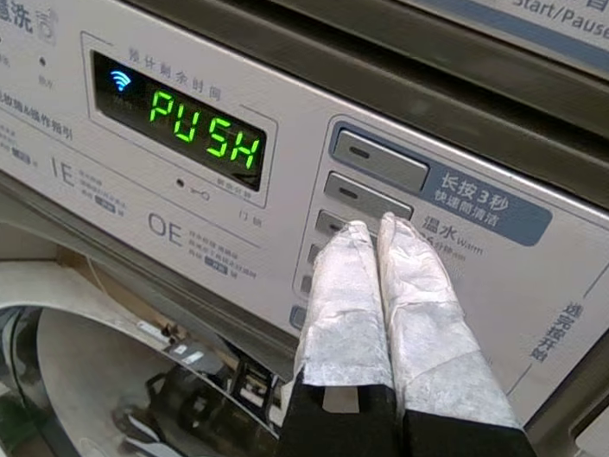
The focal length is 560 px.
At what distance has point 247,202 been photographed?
0.187 m

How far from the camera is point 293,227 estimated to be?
18.5cm

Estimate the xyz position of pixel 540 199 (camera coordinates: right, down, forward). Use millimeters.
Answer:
(61, -7, 141)

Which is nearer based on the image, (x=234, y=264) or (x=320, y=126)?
(x=320, y=126)

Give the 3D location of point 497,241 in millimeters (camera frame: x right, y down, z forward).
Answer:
(54, 4, 154)

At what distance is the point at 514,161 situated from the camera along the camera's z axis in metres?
0.141

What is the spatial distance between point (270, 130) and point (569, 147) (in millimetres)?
84

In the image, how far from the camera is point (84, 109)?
20.4 centimetres

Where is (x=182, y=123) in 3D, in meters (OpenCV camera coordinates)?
(-0.040, -0.034, 0.186)

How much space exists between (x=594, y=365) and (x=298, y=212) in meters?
0.102

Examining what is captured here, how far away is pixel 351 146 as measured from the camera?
0.161m

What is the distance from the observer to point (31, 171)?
0.242 m

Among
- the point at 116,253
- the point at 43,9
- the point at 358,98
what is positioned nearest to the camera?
the point at 358,98

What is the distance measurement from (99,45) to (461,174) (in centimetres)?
12.3

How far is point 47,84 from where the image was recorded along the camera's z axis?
0.208m

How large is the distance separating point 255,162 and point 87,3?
0.072 metres

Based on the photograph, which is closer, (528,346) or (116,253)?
(528,346)

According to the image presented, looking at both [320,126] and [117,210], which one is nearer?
[320,126]

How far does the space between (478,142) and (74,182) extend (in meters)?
0.162

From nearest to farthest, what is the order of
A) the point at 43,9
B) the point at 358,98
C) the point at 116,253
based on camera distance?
the point at 358,98, the point at 43,9, the point at 116,253

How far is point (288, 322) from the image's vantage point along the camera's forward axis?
0.211 metres

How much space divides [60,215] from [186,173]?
9.1 centimetres

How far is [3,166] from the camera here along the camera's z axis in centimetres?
25.2
